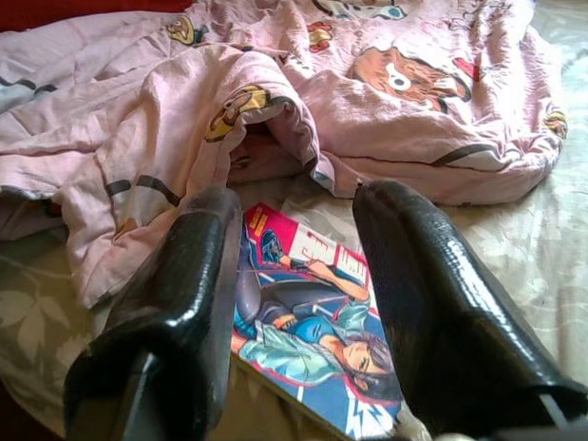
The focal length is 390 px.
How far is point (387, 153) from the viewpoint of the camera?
0.420 metres

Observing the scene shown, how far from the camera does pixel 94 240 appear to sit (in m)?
0.340

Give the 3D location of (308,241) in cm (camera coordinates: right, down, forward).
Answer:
(1.4, 2.1, 37.4)

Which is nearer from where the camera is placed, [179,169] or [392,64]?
[179,169]

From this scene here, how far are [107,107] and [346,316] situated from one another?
34.8cm

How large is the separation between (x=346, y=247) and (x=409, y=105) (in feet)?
0.593

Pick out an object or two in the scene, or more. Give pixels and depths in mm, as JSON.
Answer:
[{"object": "comic book", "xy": [307, 319], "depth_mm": 311}]

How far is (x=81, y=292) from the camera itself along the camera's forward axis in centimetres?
31.7

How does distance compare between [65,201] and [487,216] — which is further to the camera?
[487,216]

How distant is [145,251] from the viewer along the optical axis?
1.120ft

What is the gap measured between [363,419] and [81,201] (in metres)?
0.292

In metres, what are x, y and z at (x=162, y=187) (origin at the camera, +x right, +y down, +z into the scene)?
(-0.128, -0.032, 0.373)

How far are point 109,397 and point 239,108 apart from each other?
0.973 feet

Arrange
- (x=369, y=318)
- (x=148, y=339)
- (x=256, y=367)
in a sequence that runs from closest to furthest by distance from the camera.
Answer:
(x=148, y=339) → (x=256, y=367) → (x=369, y=318)

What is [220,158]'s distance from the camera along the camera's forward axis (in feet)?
1.125

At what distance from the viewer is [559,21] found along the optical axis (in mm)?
927

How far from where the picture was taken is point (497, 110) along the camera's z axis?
539 millimetres

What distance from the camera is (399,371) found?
79 mm
